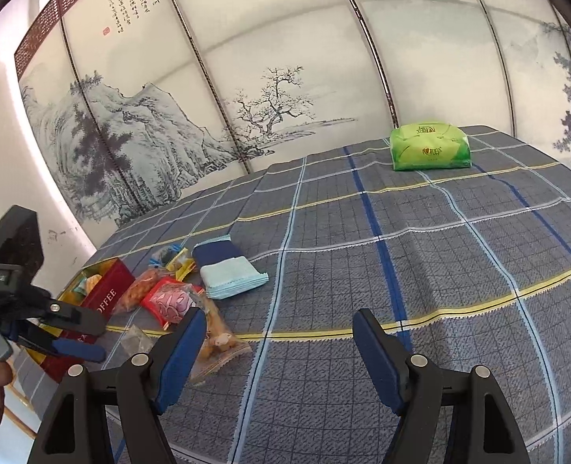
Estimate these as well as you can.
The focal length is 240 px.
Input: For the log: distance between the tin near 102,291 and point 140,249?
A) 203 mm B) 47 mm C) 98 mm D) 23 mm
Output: A
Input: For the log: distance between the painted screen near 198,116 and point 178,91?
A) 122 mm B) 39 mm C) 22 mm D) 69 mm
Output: A
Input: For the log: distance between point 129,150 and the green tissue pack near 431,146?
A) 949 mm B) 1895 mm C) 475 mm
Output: A
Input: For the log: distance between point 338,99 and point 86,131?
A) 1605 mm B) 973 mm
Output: B
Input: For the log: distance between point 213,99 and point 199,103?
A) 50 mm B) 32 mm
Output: A
